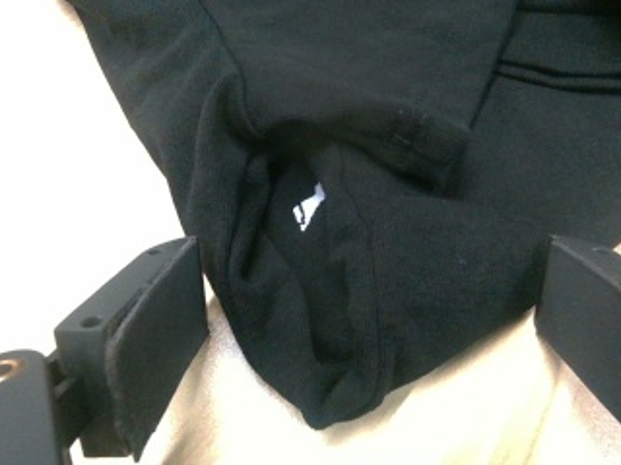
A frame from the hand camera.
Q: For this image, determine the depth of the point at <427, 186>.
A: 10.0 cm or so.
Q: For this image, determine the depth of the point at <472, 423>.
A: 9.0 cm or so.
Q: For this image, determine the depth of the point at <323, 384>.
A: 8.1 cm or so.
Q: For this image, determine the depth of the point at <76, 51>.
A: 15.6 cm or so.
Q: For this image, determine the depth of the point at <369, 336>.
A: 8.1 cm or so.
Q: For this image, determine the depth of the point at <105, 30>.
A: 14.7 cm or so.
